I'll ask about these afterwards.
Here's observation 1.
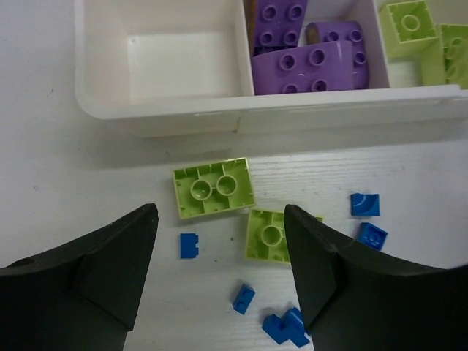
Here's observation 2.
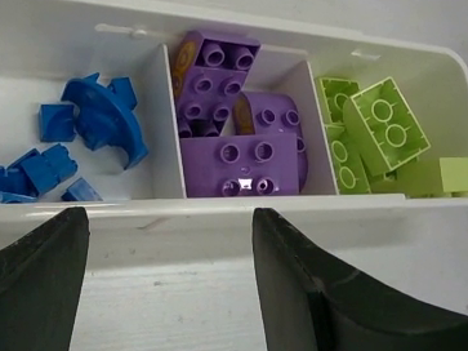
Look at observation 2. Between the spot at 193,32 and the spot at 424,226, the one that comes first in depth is the spot at 193,32.
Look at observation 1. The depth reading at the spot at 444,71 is 0.19 m.
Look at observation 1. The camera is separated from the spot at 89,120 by 0.20 m.
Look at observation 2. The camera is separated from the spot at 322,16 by 0.37 m.
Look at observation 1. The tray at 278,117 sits 0.17 m from the camera.
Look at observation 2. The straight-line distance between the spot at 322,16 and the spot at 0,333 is 0.33 m.
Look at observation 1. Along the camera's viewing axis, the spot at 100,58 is 0.16 m out.
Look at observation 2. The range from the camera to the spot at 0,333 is 0.08 m.
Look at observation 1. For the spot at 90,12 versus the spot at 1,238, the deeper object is the spot at 1,238.
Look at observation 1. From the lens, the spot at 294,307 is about 0.19 m away.
